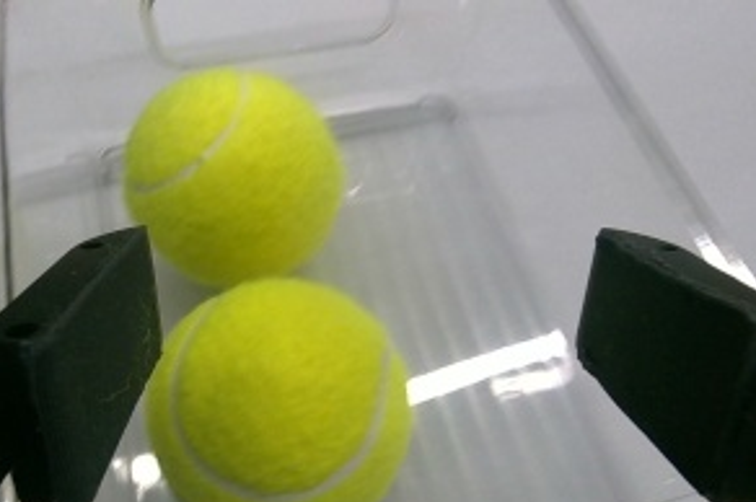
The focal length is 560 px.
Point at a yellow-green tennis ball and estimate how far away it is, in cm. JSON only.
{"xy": [278, 407], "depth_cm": 12.2}
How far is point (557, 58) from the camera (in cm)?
26.6
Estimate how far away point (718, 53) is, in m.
0.27
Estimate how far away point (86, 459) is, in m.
0.08
